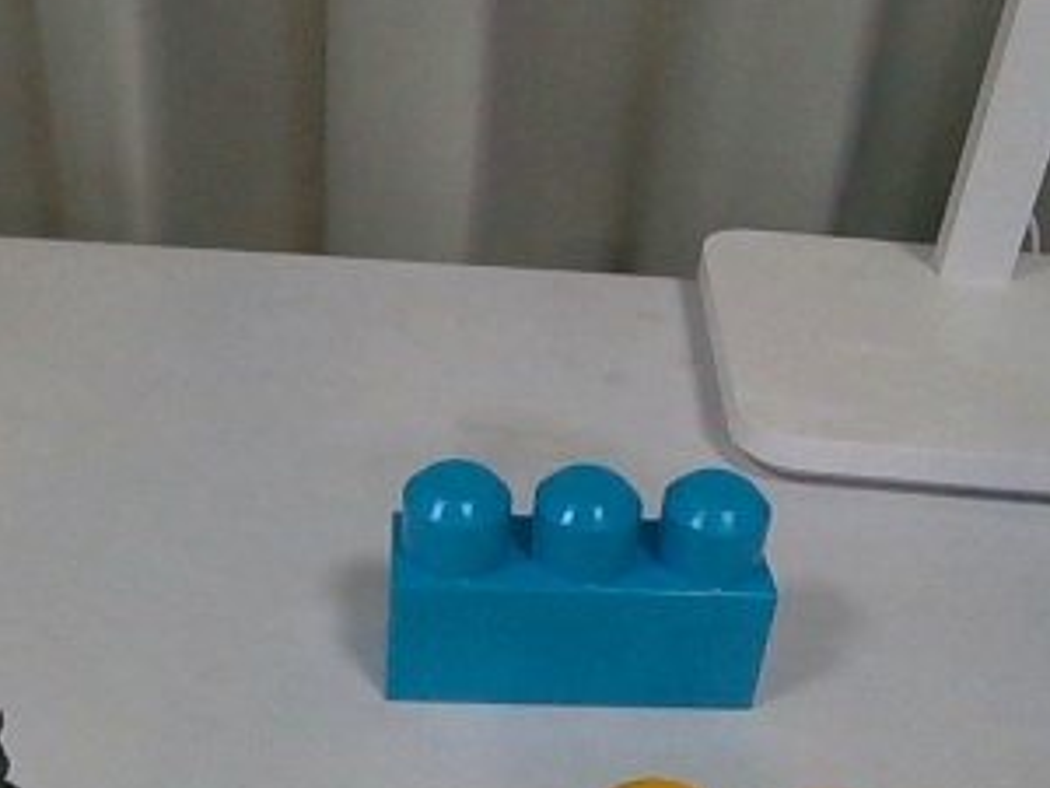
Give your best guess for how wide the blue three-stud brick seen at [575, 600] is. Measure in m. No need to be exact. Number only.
0.06
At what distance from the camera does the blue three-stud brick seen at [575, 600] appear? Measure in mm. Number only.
339
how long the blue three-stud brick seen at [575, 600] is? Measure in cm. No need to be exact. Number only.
9
